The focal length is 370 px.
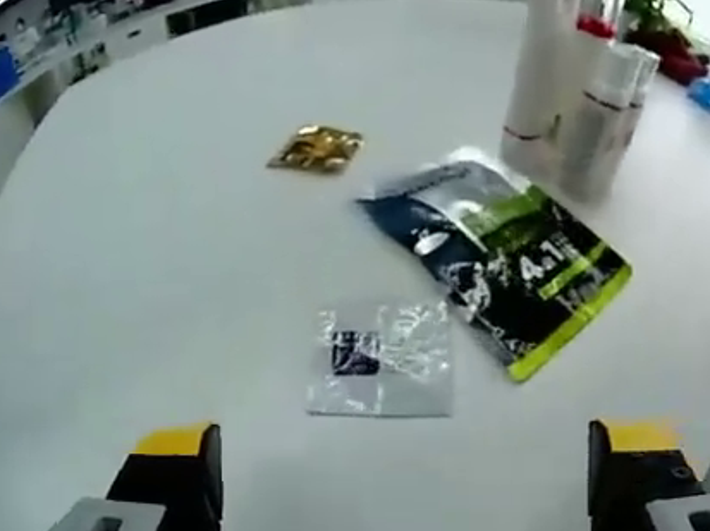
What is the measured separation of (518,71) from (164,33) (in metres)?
2.244

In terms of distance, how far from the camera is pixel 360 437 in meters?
0.141

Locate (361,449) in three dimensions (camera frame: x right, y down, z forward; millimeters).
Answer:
(1, 76, 138)

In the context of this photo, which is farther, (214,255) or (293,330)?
(214,255)

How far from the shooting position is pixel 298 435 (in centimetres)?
14.3

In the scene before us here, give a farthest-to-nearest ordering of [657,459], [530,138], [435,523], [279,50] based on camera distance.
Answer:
[279,50]
[530,138]
[435,523]
[657,459]

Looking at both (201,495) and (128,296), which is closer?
(201,495)

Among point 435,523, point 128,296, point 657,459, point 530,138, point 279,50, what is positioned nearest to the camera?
point 657,459

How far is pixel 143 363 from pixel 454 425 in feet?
0.523

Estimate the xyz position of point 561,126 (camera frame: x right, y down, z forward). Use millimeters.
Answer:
(150, -105, 225)

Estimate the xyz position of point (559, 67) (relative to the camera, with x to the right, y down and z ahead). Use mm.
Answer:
(132, -134, 189)

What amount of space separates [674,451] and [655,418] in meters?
0.100

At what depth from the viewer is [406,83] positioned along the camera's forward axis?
1.233 feet

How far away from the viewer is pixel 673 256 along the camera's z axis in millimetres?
193

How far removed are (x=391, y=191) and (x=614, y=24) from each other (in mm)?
220

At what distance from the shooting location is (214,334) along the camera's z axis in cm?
17.8

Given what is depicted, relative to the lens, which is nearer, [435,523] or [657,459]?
[657,459]

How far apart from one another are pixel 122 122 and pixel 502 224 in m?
0.466

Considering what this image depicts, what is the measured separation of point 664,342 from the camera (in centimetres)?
15.2

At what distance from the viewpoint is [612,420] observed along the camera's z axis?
0.130m

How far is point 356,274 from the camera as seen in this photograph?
0.198 m

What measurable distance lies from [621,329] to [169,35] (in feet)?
7.979

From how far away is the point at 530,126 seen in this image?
22.2 cm
